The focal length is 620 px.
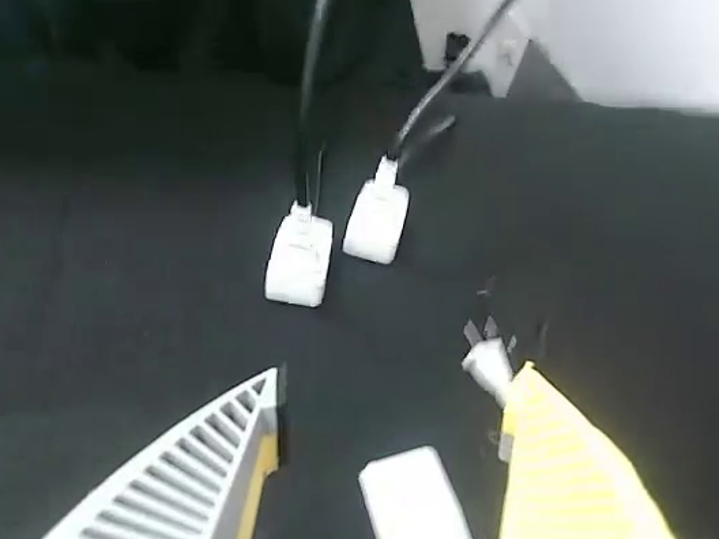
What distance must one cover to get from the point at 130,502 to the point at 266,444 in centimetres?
3.0

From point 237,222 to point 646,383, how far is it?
210 mm

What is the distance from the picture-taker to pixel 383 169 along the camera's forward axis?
1.141 feet

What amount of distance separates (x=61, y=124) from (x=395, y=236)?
0.661ft

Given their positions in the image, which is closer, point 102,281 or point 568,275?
point 102,281

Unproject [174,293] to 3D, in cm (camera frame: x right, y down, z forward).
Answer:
(-8.6, 1.1, 28.3)

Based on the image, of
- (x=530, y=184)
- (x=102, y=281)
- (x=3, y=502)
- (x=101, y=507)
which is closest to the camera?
(x=101, y=507)

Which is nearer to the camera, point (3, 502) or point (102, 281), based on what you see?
point (3, 502)

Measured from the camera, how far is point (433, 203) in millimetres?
346

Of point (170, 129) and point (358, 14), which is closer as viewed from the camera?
point (170, 129)

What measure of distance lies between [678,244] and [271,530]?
26.8 cm

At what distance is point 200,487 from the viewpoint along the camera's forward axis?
8.9 centimetres

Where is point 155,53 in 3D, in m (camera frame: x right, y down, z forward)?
(-0.139, -0.148, 0.418)

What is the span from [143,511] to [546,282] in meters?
0.270

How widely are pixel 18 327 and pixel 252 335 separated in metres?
0.101

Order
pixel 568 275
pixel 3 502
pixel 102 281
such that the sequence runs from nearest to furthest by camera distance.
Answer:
pixel 3 502
pixel 102 281
pixel 568 275

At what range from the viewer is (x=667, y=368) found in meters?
0.302

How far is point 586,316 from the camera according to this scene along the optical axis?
1.028 ft

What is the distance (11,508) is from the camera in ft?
0.709

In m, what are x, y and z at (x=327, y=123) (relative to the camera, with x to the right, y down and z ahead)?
(-0.020, -0.089, 0.377)

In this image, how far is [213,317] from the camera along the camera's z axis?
0.278 meters

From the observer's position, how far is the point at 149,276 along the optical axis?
28.7 centimetres

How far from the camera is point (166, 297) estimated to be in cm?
28.1
